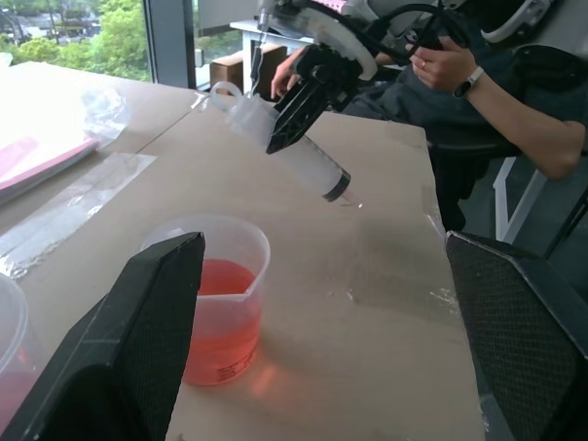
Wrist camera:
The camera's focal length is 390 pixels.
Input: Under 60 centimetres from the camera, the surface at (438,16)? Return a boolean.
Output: true
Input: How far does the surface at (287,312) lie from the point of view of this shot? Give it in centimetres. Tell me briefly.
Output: Along the camera's viewing axis, the surface at (287,312) is 30.8 centimetres out.
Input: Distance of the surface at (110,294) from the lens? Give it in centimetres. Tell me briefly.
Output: From where the picture was taken, the surface at (110,294) is about 6.7 centimetres away.
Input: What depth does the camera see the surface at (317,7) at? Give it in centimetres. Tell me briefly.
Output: The surface at (317,7) has a depth from the camera of 29.3 centimetres.
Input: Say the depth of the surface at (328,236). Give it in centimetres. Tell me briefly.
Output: The surface at (328,236) has a depth from the camera of 38.7 centimetres.
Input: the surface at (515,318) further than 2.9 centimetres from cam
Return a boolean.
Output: true
